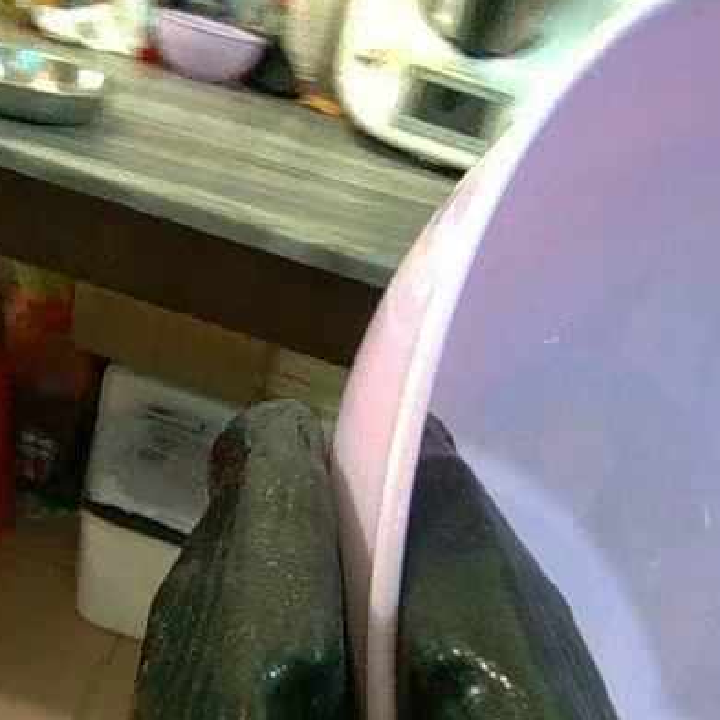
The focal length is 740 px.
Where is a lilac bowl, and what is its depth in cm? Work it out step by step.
Location: (211, 52)
Edge pixels: (156, 34), (254, 64)
Apparent size = sqrt((254 - 156)^2 + (64 - 34)^2) = 102 px
Actual size: about 13.2 cm
Distance from the camera = focal length * actual size / apparent size = 740 * 13.2 / 102 = 95.8 cm
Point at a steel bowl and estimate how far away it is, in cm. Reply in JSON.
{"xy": [0, 85], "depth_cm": 54.4}
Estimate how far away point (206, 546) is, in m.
0.065
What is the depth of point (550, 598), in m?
0.061
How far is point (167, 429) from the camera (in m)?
1.068
